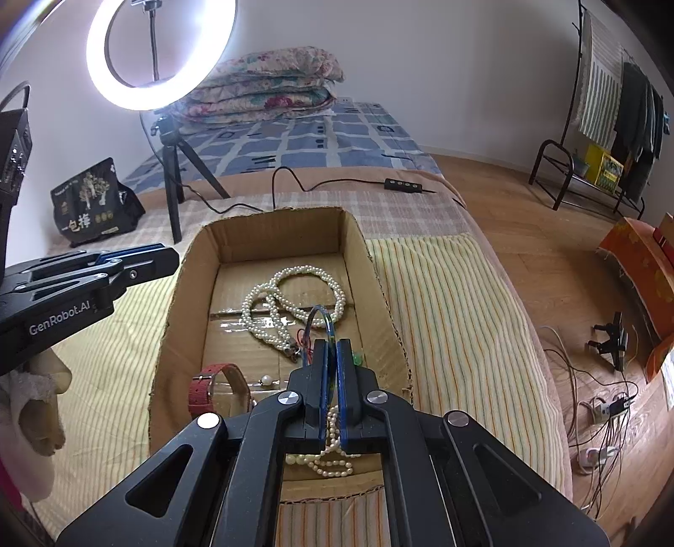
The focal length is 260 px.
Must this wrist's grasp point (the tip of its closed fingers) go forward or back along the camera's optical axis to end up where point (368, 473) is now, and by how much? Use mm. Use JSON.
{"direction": "forward", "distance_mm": 23}

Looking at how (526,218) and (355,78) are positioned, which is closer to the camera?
(526,218)

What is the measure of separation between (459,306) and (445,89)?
1568mm

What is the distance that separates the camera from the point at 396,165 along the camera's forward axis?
21.67 inches

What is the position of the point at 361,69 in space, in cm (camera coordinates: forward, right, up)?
(109.4, 16.8, 117.9)

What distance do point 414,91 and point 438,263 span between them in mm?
1447

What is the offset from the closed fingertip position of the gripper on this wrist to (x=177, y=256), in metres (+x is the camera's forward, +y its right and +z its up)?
(0.020, -0.103, 0.052)

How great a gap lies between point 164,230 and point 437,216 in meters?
0.458

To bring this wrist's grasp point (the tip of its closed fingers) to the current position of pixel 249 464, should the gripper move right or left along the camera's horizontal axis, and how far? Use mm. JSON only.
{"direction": "left", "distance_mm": 21}

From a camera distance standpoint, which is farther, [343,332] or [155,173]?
[155,173]

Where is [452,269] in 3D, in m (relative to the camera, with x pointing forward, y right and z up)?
(0.294, 0.148, 0.012)

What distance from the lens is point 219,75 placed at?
0.715m

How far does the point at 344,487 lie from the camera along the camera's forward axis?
0.121 meters

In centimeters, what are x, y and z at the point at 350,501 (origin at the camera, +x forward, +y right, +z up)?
(14.2, 1.4, -16.7)

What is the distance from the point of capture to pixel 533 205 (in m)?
1.103

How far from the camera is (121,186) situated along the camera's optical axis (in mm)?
336

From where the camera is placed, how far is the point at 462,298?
0.869ft

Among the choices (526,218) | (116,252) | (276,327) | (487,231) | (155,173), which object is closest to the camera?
(116,252)

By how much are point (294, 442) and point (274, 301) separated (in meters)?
0.197

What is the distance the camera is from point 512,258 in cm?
81.1

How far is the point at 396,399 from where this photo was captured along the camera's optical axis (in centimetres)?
7.6

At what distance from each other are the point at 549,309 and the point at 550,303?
1.30 inches

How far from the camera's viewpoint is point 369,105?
113.9cm

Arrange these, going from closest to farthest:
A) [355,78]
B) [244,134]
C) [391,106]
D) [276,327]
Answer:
1. [276,327]
2. [244,134]
3. [355,78]
4. [391,106]

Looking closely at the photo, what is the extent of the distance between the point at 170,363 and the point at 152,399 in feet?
0.130

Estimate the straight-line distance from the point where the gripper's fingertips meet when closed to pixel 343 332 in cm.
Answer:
11.5

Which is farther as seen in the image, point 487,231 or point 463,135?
point 463,135
